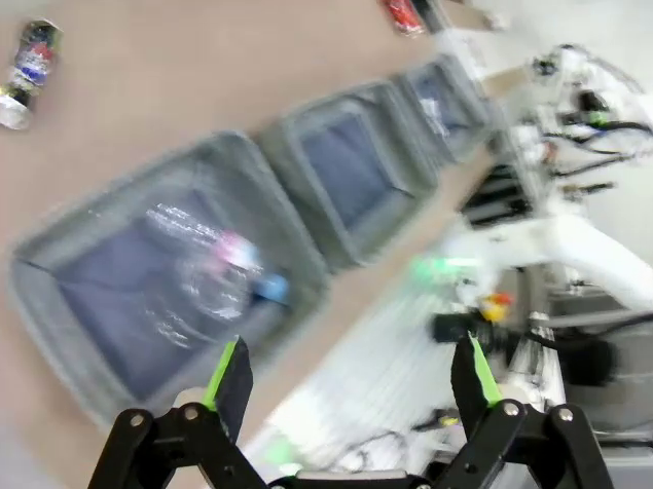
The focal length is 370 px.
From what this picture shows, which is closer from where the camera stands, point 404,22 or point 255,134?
point 255,134

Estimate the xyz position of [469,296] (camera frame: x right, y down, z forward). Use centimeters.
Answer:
(40.4, 14.6, 99.8)

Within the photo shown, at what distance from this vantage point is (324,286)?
420 mm

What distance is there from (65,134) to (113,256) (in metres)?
0.149

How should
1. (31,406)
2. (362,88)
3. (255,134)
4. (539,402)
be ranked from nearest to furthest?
(31,406) < (255,134) < (362,88) < (539,402)

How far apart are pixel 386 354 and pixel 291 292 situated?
41.2 centimetres

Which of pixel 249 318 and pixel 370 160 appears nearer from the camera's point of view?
pixel 249 318

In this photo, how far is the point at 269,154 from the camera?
0.455 metres

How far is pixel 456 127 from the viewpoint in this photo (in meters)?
0.881

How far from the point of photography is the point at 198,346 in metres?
0.389

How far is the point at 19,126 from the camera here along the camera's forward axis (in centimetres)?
28.6

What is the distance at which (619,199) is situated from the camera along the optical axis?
2.573m

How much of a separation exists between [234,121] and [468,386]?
0.452 m

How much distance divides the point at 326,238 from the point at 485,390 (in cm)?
38.1

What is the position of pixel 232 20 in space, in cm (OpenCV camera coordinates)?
(-14.6, -34.9, 49.5)

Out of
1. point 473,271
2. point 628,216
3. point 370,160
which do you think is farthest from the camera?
point 628,216

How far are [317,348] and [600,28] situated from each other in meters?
3.585

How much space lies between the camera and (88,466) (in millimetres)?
282

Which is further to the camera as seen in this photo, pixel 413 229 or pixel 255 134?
pixel 413 229

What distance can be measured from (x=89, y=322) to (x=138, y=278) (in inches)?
2.76

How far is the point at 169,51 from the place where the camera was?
0.418 m

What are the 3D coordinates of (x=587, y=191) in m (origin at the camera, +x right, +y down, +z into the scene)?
(1.665, -0.346, 1.961)

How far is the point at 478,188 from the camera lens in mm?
2138
